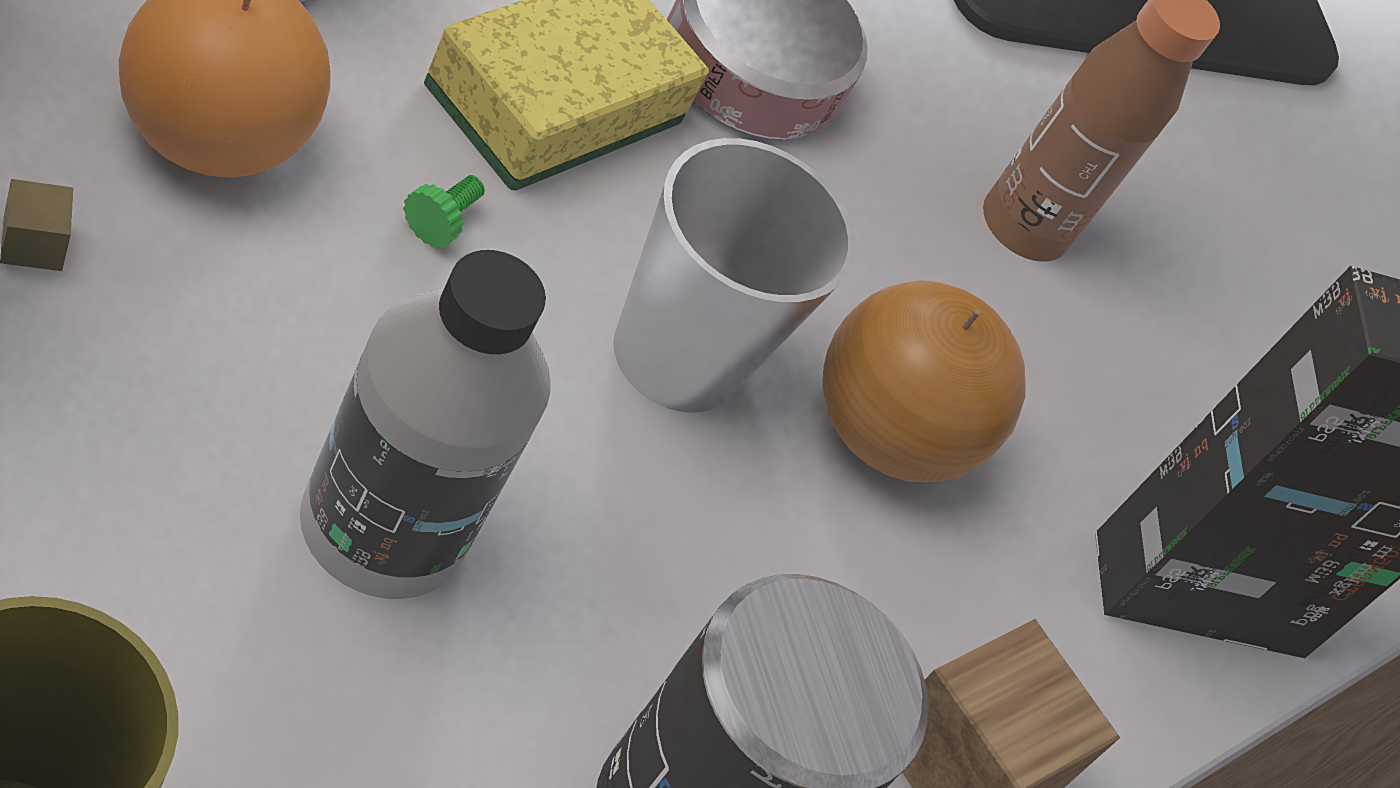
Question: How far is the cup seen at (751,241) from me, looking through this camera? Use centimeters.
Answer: around 85.5 cm

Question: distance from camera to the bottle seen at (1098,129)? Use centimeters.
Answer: around 91.4 cm

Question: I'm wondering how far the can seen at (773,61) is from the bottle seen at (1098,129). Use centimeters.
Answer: around 13.7 cm

